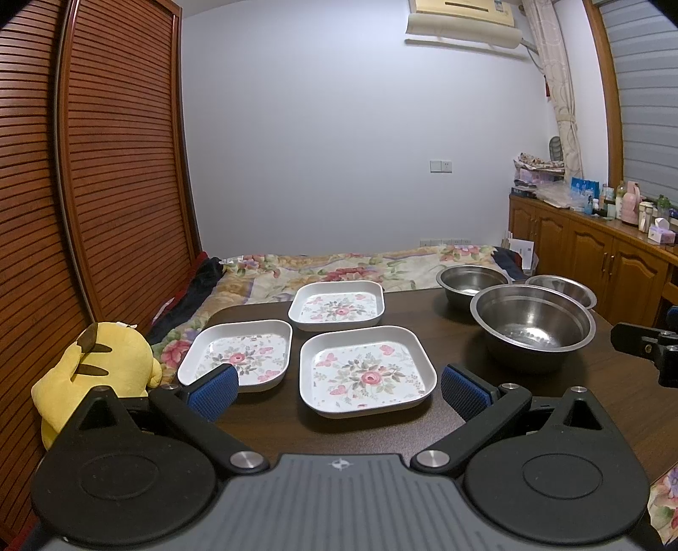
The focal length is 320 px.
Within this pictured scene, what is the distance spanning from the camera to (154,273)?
1.043m

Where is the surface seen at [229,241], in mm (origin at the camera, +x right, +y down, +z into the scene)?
(-876, -416, 2331)

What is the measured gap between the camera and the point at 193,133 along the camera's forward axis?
1.975 meters

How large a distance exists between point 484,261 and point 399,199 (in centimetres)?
100.2

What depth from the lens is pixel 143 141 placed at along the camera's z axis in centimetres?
90.0

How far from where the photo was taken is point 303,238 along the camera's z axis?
233.0cm

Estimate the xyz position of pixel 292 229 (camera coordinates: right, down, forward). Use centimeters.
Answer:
(-37.1, -48.9, 230.1)

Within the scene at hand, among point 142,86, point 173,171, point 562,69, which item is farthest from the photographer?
point 562,69

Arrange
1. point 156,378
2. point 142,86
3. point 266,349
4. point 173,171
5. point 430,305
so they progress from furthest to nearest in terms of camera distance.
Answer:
point 173,171, point 142,86, point 156,378, point 430,305, point 266,349

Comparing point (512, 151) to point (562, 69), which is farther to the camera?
point (512, 151)

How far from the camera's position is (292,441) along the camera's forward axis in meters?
0.287

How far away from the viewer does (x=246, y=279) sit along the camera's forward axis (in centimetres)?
136.5

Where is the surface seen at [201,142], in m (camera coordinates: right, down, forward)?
(-1.060, -1.147, 2.008)

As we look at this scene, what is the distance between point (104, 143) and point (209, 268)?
29.45 inches

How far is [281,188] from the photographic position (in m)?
2.175

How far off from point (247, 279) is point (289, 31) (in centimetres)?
187.8

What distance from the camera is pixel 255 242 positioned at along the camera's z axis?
233.6cm

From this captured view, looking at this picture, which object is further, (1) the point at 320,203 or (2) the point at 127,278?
(1) the point at 320,203

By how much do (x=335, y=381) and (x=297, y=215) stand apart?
2.040 metres

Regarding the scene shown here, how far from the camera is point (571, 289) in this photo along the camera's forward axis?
0.457 m

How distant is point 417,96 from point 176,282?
1975 millimetres

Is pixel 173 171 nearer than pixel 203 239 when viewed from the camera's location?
Yes

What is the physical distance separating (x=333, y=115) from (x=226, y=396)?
7.409 feet
